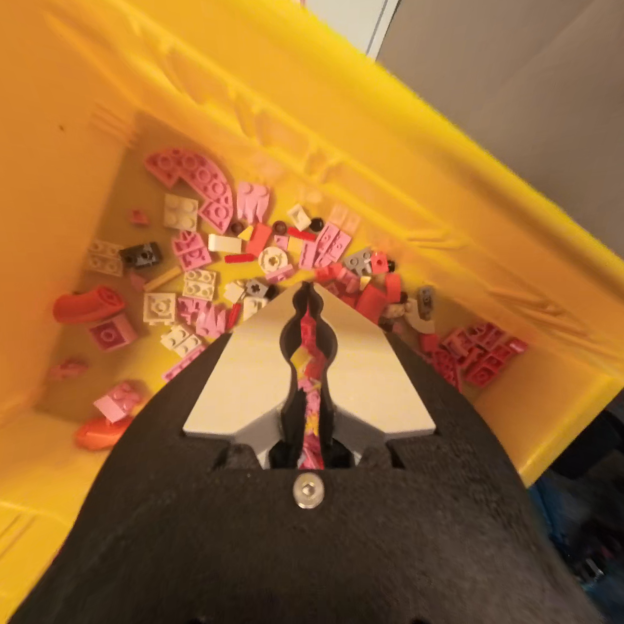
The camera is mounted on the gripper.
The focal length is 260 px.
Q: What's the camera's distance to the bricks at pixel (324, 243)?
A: Maybe 0.147 m.
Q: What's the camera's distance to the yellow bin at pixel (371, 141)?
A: Maybe 0.060 m.
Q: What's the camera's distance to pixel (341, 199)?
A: Maybe 0.102 m.
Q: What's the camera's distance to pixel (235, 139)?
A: Maybe 0.100 m.
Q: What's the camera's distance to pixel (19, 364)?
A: Maybe 0.132 m.
